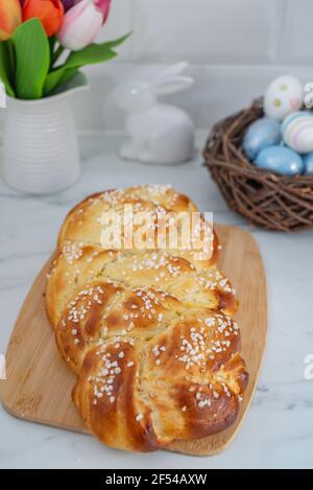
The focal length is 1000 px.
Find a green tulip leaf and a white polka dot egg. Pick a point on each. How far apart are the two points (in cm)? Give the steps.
Green tulip leaf: pixel (30, 59), depth ≈ 113.5 cm
White polka dot egg: pixel (283, 97), depth ≈ 120.1 cm
Gap across the image ≈ 29.8 cm
Depth gap = 120.1 - 113.5 = 6.6 cm
Distance = sqrt(gap across the image^2 + depth gap^2) = sqrt(29.8^2 + 6.6^2) = 30.5 cm
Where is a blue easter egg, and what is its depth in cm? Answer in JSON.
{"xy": [280, 160], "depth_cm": 114.2}
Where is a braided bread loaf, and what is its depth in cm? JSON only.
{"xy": [144, 328], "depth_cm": 96.4}
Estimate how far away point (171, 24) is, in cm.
128.2
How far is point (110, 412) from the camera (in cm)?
91.9
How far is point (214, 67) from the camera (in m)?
1.317
